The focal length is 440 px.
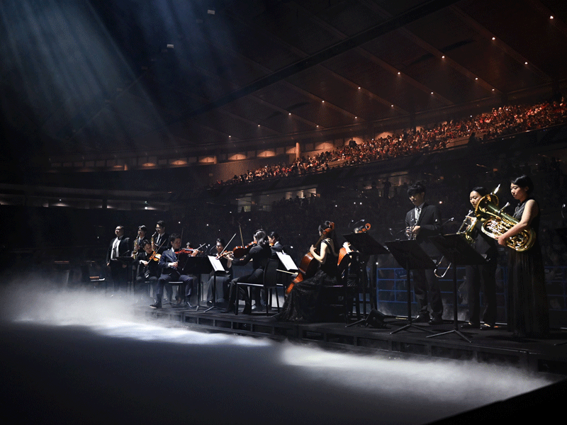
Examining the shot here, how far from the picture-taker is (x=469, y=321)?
14.7ft

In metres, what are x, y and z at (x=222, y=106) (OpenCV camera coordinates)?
(-2.68, -4.68, 19.52)

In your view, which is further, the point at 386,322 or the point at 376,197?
the point at 376,197

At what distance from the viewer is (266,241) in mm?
6394

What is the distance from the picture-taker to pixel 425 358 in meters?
3.76

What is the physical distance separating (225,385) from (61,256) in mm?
12066

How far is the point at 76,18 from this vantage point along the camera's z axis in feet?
39.7

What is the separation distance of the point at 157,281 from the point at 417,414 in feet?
19.0

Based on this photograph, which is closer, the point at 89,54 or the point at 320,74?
the point at 89,54

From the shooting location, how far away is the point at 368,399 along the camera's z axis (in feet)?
8.95

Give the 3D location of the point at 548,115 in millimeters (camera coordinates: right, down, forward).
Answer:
(6177, -2267, 10188)

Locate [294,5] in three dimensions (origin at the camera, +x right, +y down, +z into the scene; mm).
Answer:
(335, -6289, 13372)

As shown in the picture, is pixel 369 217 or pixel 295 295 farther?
pixel 369 217

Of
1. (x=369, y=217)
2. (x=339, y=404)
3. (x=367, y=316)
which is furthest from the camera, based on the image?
(x=369, y=217)

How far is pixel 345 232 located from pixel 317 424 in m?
8.59

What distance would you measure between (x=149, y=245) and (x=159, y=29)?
704cm

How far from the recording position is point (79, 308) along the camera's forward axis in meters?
8.46

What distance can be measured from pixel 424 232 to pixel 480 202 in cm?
101

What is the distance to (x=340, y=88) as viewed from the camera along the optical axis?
1763 centimetres

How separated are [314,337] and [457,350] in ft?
6.06

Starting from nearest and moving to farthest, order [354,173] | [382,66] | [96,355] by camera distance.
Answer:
1. [96,355]
2. [354,173]
3. [382,66]

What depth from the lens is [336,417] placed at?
7.99 feet

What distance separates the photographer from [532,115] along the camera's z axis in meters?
10.6
